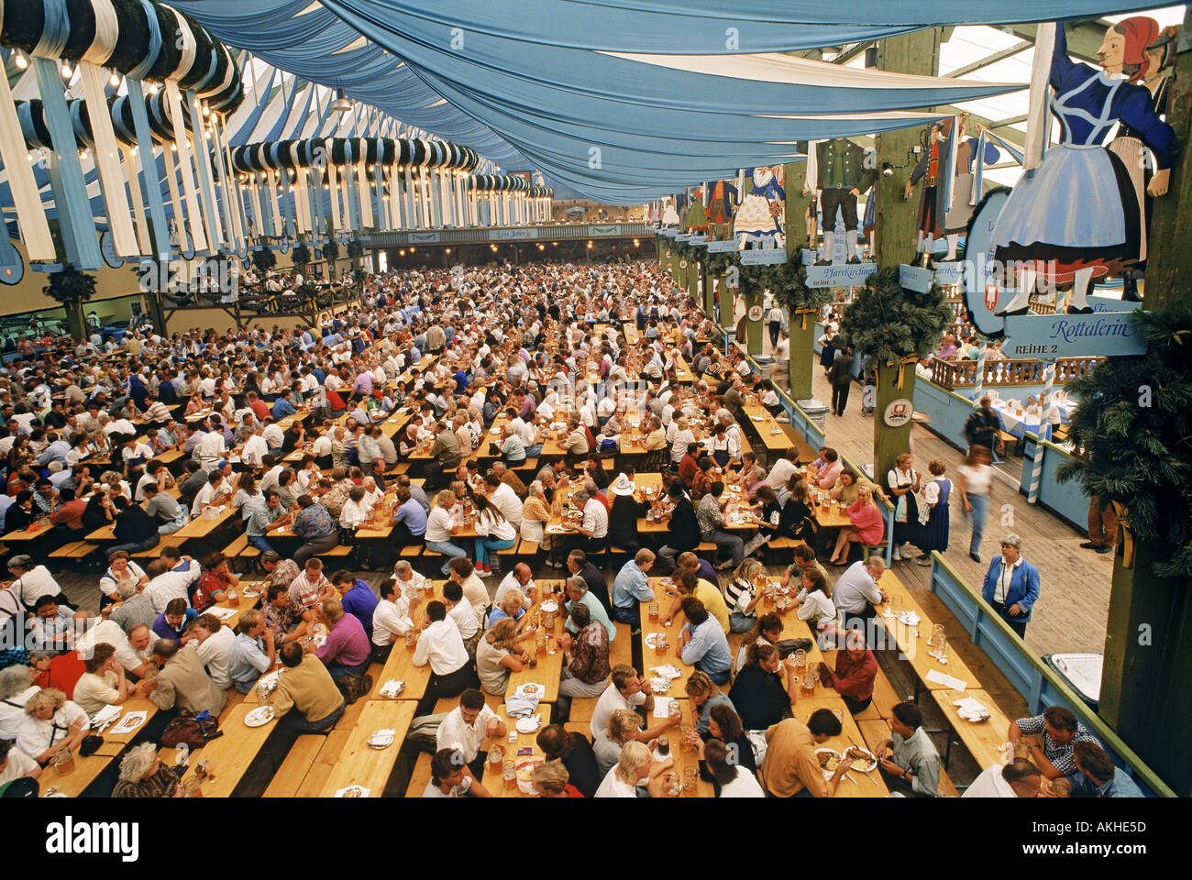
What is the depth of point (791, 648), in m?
4.660
